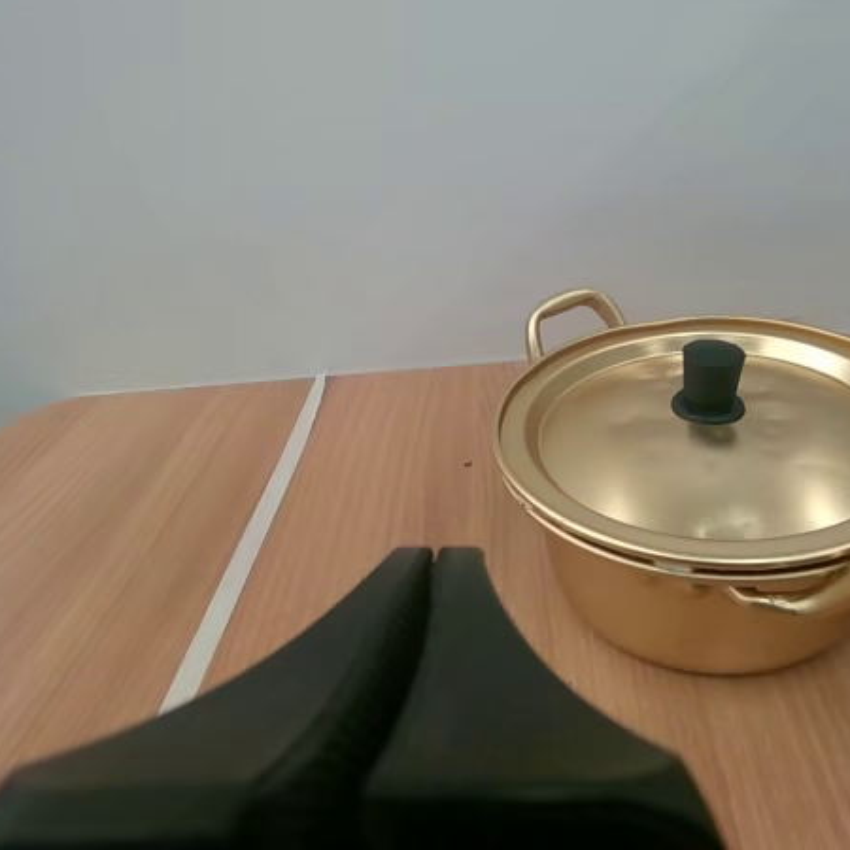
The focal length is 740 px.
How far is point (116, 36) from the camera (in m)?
0.39
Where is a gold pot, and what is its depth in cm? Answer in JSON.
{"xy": [731, 476], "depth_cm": 25.0}
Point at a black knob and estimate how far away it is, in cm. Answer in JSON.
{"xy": [711, 401], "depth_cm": 27.0}
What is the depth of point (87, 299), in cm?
47.4
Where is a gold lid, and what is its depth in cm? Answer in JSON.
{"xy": [845, 444], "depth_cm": 26.1}
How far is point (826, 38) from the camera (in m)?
0.40
